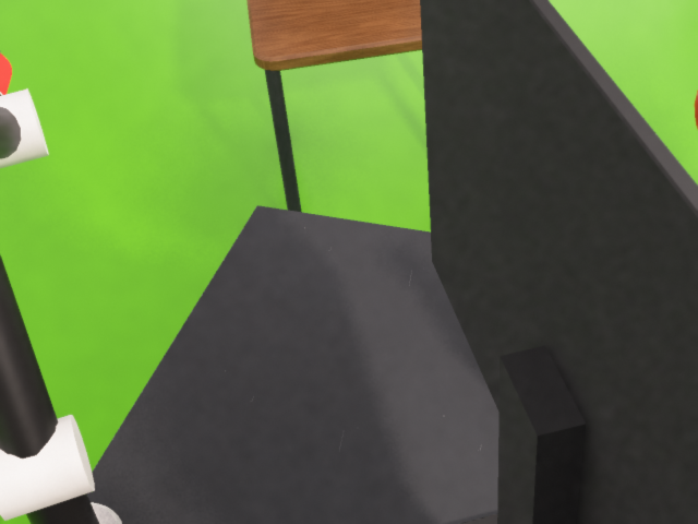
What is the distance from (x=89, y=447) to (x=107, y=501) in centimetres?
101.6

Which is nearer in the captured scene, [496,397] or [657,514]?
[657,514]

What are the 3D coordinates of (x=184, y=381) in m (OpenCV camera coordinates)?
(-0.147, 0.107, 0.934)

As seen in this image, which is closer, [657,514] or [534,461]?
[657,514]

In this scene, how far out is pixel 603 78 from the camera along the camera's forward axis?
409 millimetres

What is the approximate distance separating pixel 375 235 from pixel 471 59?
0.494 metres

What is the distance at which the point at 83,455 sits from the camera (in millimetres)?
720

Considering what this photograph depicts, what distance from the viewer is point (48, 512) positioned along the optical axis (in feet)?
2.353

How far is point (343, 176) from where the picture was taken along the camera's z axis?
233.0 cm

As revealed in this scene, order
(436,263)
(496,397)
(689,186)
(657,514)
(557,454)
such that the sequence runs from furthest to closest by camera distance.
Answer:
(436,263) → (496,397) → (557,454) → (657,514) → (689,186)

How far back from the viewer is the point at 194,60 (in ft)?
9.054

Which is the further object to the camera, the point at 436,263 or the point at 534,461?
the point at 436,263

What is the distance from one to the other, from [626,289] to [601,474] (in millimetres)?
126

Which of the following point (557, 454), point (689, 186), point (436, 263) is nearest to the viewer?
point (689, 186)

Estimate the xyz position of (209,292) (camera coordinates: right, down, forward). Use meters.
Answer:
(-0.136, 0.029, 1.018)

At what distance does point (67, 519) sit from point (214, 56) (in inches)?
85.44

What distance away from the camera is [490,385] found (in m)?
0.707

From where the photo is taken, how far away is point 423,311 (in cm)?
97.2

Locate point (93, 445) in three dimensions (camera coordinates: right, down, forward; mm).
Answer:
(-447, 321, 1819)

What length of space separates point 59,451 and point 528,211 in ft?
1.187

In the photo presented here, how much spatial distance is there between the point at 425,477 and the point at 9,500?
0.321 metres

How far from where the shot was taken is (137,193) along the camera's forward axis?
2.349 metres

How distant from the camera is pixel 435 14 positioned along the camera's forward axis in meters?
0.632
